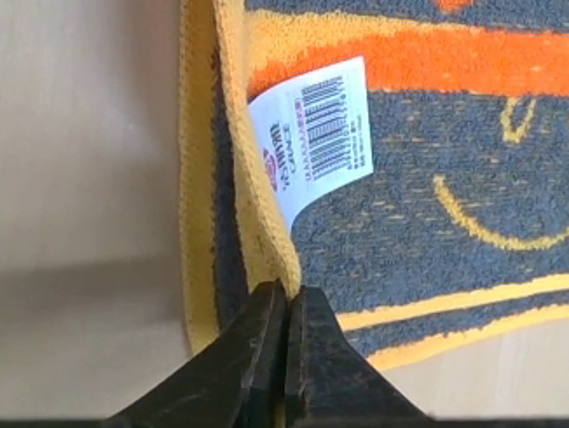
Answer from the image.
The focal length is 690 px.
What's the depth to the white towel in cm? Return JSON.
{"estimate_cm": null}
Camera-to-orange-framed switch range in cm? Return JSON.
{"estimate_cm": null}
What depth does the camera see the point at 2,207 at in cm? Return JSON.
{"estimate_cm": 14.2}
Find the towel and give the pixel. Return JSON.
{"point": [522, 6]}
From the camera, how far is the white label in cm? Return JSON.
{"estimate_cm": 16.4}
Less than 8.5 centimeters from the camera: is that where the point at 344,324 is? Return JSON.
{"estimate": false}
